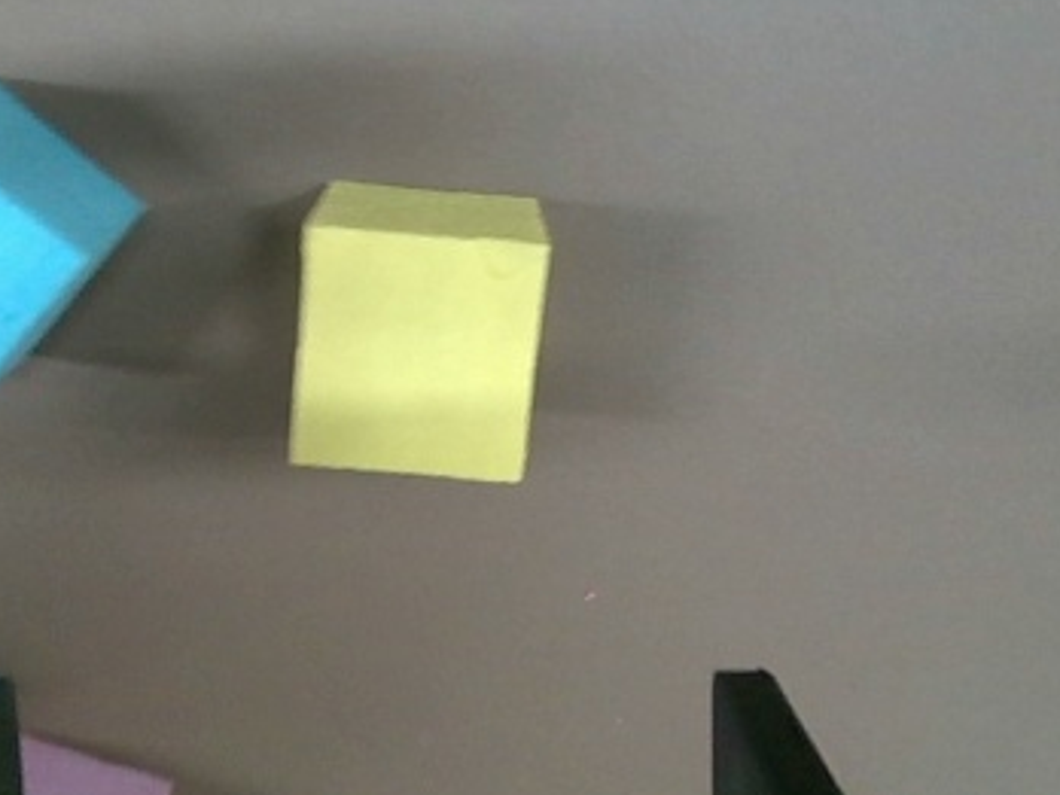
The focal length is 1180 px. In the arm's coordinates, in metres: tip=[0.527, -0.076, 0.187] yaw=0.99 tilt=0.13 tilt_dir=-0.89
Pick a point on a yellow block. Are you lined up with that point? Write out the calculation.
Yellow block: pixel (421, 278)
Going straight down, the gripper lands at: (418, 370)
Offset right in the image ≈ 0.001 m
Offset up in the image ≈ 0.024 m
Image right, in the arm's axes = (cos(yaw), sin(yaw)) = (cos(0.99), sin(0.99)) = (0.549, 0.836)
Image up, in the arm's axes = (-sin(yaw), cos(yaw)) = (-0.836, 0.549)
Move = offset right × image right + offset up × image up = 0.001 × (0.549, 0.836) + 0.024 × (-0.836, 0.549) = (-0.020, 0.014) m
New position = tip + move = (0.527, -0.076) + (-0.020, 0.014) = (0.507, -0.062) m
Length of the move = √((-0.020)² + 0.014²) = 0.024 m
Lined up (within 0.02 m)? 0.024 ≥ 0.02, so no
